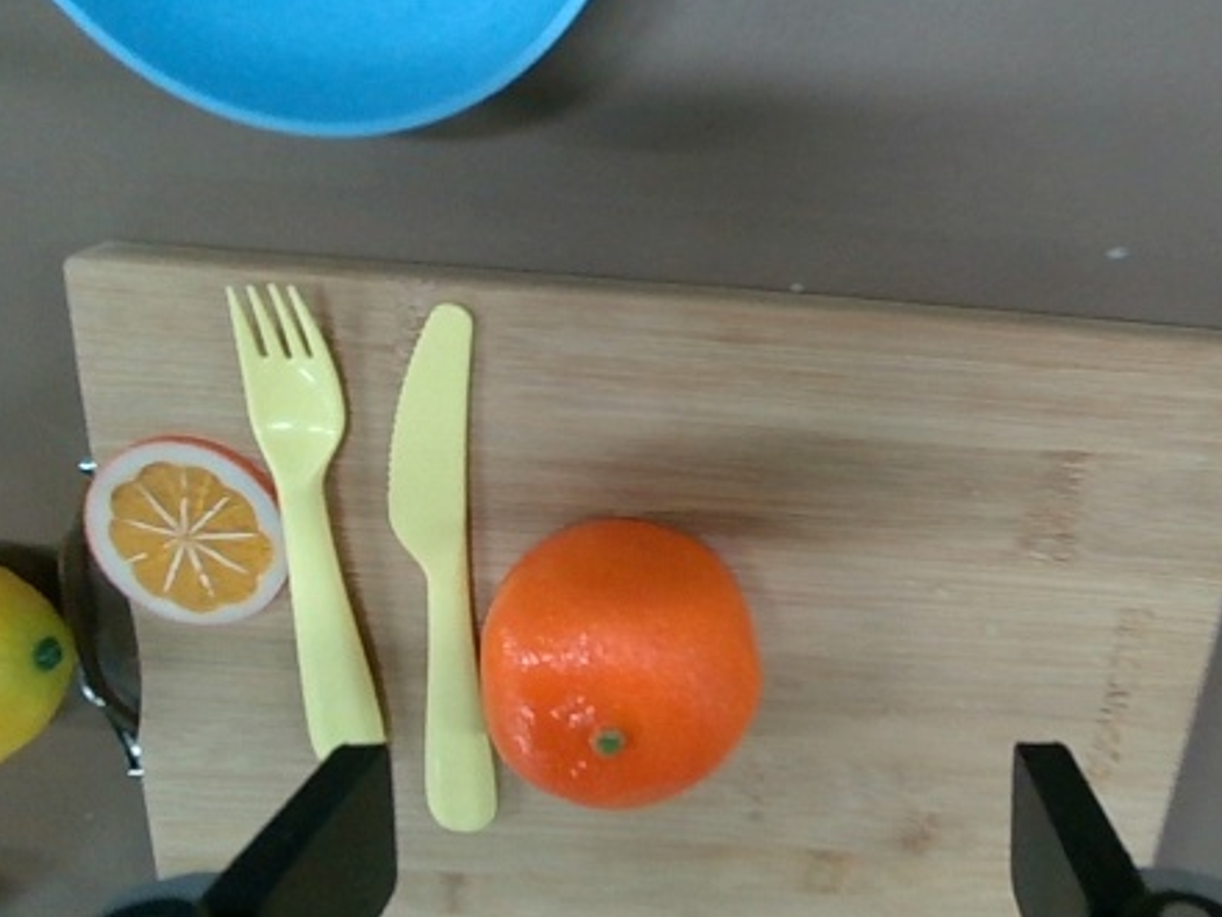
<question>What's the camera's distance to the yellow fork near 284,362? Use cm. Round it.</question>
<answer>29 cm</answer>
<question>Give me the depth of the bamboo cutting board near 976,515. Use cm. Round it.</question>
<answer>31 cm</answer>
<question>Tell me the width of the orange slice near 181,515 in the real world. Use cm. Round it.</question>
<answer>6 cm</answer>
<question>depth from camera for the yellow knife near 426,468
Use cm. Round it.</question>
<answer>30 cm</answer>
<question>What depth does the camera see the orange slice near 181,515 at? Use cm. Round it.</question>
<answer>30 cm</answer>
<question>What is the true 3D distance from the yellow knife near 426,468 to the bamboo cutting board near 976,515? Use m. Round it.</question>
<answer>0.16 m</answer>
